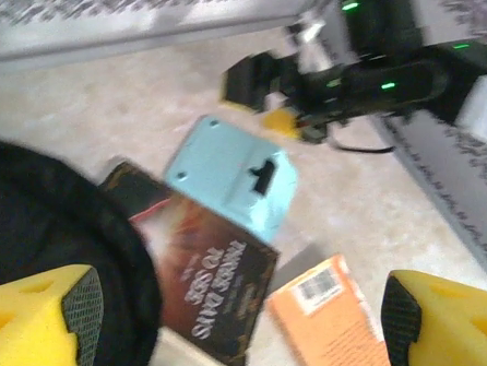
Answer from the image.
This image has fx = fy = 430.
With zero at the image's left edge, would a horizontal ruler reading at the dark red book @ (x=208, y=276) exceed one at the orange book @ (x=333, y=320)?
1: yes 2: no
2
If you stood where the camera is, facing the same way, which way, left or right, would you turn your head to look straight at the orange book @ (x=333, y=320)?
1: left 2: right
2
